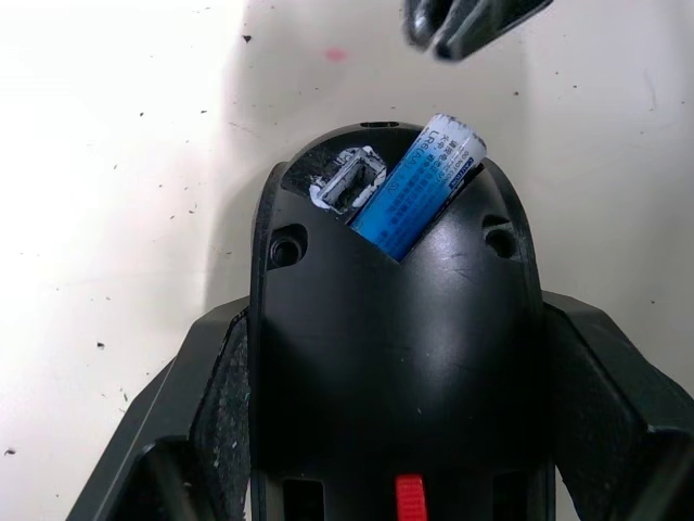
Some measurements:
the blue-and-white battery at [418, 195] camera depth: 8.5cm
pixel [502, 111] z distance from camera: 11.9cm
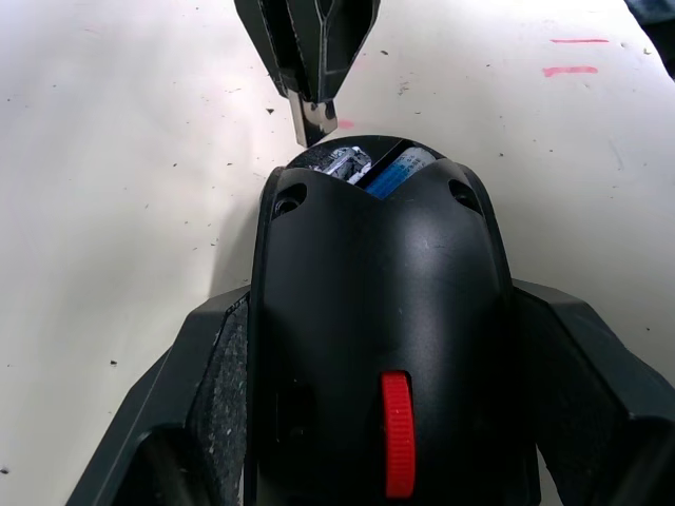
the mouse at [384, 317] camera depth: 8.0cm
pixel [124, 302] z distance from camera: 11.2cm
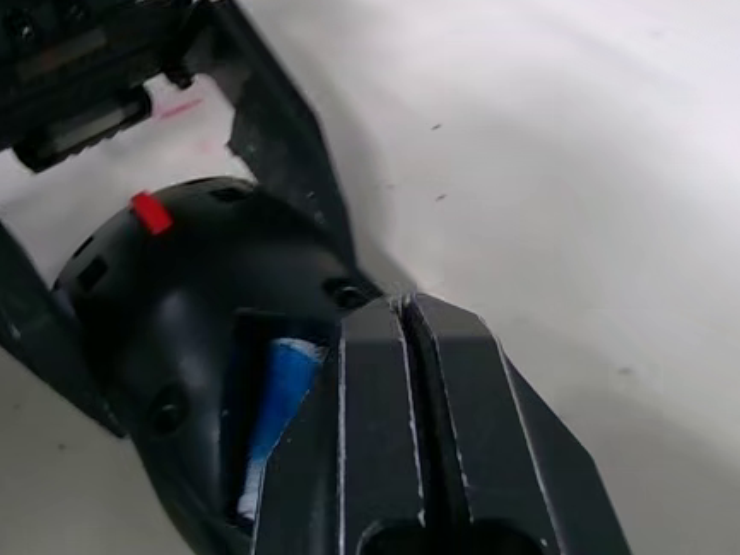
pixel [387, 35] camera depth: 23.0cm
the blue-and-white battery at [286, 393] z distance from camera: 12.1cm
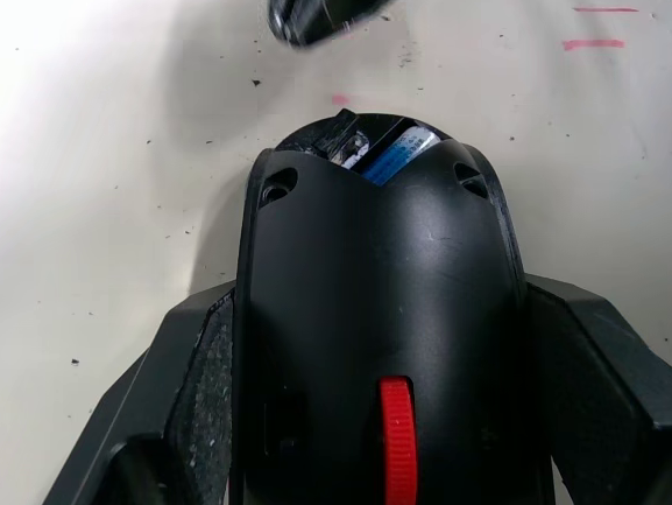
the red wheel at [396, 443] camera depth: 6.7cm
pixel [245, 159] z distance from camera: 13.3cm
